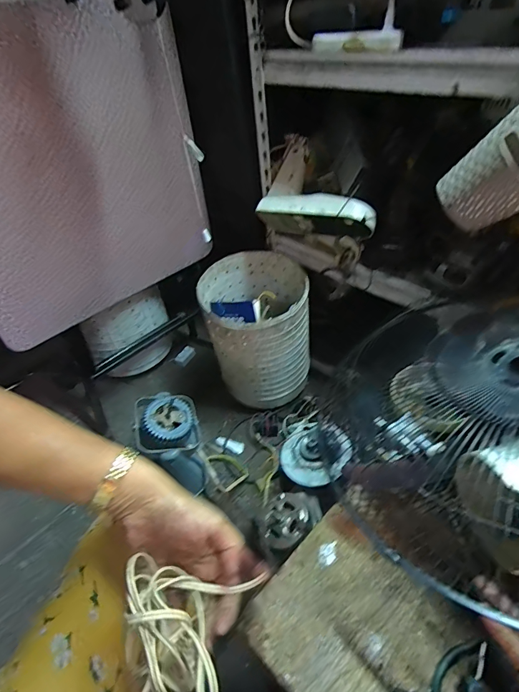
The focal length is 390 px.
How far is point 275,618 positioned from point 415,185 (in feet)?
2.441

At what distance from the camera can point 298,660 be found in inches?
17.37

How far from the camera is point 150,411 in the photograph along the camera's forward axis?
2.895 feet

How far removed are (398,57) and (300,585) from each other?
2.510 ft

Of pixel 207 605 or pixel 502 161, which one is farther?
pixel 502 161

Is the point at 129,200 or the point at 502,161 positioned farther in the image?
the point at 129,200

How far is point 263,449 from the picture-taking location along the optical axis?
102.1cm

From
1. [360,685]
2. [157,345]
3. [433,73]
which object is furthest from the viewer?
[157,345]

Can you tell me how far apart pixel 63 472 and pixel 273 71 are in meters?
0.772

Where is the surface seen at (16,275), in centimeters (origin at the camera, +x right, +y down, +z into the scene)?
(-49.7, -14.5, 80.1)

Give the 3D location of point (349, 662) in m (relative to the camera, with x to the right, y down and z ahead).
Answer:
(0.101, 0.354, 0.438)

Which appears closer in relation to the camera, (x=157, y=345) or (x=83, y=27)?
(x=83, y=27)

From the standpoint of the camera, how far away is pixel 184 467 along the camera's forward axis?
864mm

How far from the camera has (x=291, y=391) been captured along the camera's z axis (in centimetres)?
107.5

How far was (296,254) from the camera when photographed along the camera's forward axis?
96.6 centimetres

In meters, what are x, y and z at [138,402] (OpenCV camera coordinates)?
(-0.288, 0.134, 0.933)

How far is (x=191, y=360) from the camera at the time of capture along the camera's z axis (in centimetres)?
132.5

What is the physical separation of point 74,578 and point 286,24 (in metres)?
0.833

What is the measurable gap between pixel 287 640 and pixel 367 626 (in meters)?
0.095

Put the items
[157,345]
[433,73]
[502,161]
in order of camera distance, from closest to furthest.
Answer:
[502,161], [433,73], [157,345]

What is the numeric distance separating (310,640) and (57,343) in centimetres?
94.2

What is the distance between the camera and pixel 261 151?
34.10 inches

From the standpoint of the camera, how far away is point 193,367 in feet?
4.250
